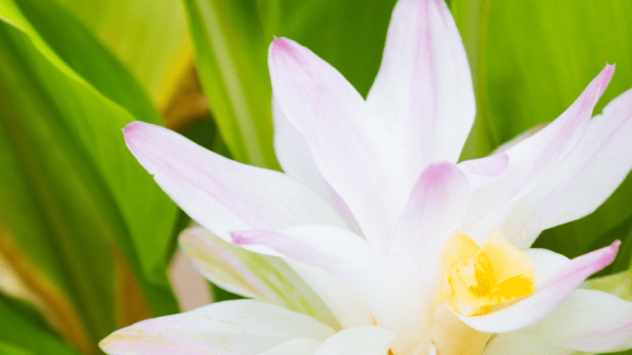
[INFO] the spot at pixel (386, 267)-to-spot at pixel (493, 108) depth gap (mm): 77
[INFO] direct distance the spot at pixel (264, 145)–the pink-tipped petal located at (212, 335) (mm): 92
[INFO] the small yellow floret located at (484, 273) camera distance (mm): 177
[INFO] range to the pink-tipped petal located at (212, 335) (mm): 186
